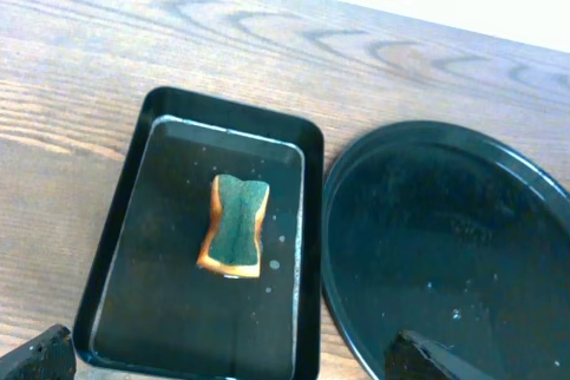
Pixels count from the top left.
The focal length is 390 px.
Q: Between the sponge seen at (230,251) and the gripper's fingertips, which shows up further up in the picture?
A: The sponge seen at (230,251).
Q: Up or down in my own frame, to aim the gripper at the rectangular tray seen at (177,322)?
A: Down.
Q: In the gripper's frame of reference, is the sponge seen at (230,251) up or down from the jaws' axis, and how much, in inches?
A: 4 in down.
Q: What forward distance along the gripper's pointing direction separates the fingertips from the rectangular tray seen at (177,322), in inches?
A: ~7 in.
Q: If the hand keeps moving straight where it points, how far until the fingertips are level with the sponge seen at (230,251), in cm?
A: ~21 cm.
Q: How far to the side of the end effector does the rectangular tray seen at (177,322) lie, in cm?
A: 5 cm left.
